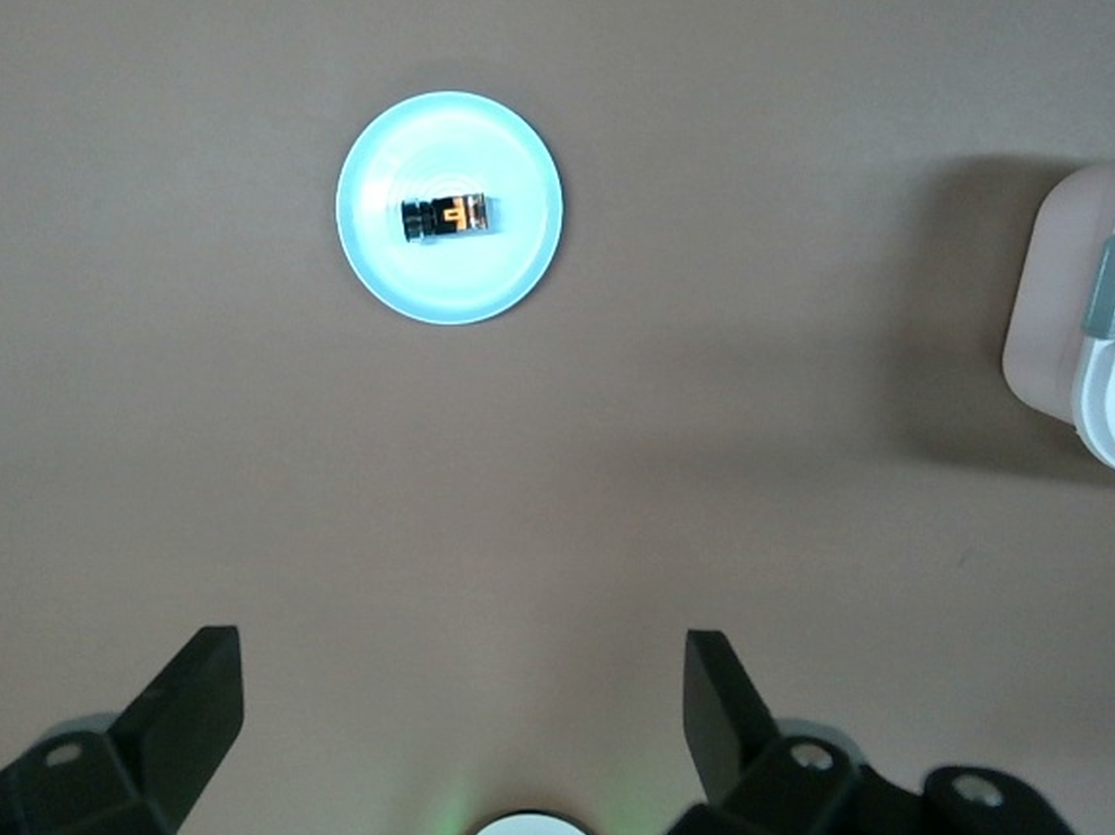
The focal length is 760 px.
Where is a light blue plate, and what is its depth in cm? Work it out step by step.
Location: (447, 144)
Edges: (449, 92), (449, 323)
Size in the image = 323 − 92 = 231 px
Real size ≈ 18.6 cm
Distance from the camera = focal length × real size ÷ size in the image = 760 × 18.6 ÷ 231 = 61.2 cm
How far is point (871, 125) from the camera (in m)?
0.599
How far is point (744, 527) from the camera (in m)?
0.665
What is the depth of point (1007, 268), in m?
0.613
